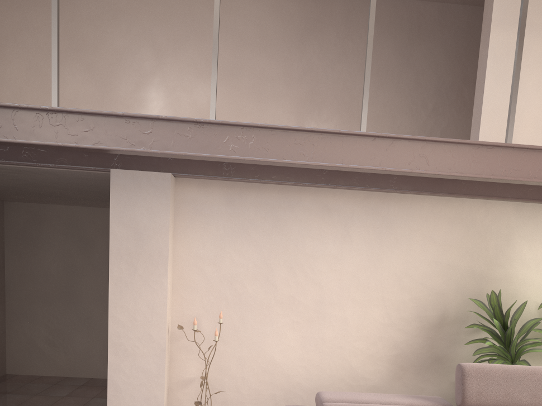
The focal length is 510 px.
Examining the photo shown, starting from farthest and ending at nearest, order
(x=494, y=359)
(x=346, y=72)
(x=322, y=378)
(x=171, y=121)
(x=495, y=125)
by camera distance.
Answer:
1. (x=346, y=72)
2. (x=495, y=125)
3. (x=322, y=378)
4. (x=494, y=359)
5. (x=171, y=121)

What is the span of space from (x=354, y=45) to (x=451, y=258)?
289cm

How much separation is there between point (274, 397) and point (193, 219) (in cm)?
144

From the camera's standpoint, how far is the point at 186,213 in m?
3.74

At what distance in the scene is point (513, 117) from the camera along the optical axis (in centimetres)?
316

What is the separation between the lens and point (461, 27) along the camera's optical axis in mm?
5895

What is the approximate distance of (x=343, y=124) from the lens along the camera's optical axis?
18.8 ft

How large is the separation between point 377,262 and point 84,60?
3.77 m

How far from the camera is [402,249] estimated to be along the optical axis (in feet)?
12.3

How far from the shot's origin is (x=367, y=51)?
318 centimetres

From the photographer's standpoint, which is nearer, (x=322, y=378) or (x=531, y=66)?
(x=322, y=378)

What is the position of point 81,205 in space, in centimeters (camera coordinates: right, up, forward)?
(-214, -4, 599)

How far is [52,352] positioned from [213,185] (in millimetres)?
3592

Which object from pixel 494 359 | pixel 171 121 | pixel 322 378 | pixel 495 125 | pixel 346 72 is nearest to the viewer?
pixel 171 121

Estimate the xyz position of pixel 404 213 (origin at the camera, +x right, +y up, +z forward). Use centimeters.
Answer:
(97, -7, 379)

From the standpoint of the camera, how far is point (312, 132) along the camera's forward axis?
10.2ft

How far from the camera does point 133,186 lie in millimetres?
3569

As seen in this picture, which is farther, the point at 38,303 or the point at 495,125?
the point at 38,303

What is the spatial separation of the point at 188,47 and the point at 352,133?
319 centimetres

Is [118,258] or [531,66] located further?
[531,66]

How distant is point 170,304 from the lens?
11.9 feet

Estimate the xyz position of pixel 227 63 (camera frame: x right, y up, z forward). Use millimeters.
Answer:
(-438, 1364, 5766)

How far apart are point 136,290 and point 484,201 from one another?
2586 millimetres
